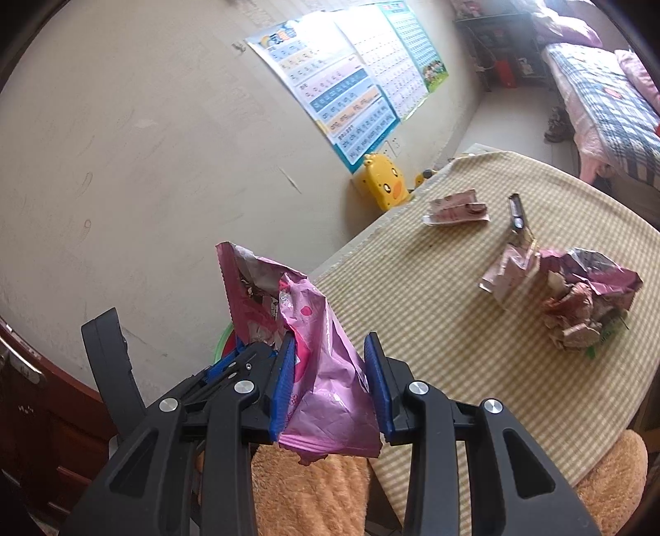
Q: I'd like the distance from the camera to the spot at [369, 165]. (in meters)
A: 0.759 metres
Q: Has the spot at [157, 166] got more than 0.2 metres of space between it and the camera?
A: yes
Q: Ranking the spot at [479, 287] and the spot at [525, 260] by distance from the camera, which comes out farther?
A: the spot at [479, 287]
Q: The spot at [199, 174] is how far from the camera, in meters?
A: 0.514 metres
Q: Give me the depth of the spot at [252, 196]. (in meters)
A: 0.619 metres
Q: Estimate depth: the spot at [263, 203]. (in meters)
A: 0.644 metres
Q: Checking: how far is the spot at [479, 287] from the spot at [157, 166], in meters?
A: 0.670 metres
